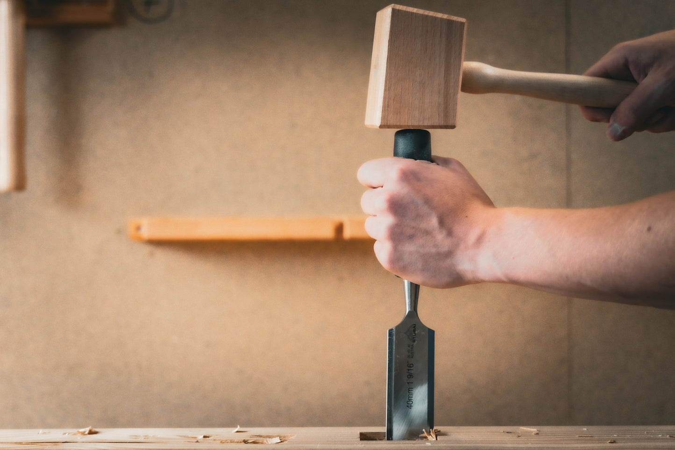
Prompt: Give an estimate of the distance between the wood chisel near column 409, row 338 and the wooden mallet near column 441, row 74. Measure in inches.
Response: 8.6

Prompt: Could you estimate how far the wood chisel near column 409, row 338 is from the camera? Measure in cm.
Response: 44.7

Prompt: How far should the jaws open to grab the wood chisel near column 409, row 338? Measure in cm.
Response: 3.7

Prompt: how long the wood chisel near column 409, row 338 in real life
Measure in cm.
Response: 26.3

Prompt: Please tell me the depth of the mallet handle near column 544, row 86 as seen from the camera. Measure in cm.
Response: 41.9

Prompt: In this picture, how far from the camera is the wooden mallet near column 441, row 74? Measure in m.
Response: 0.402

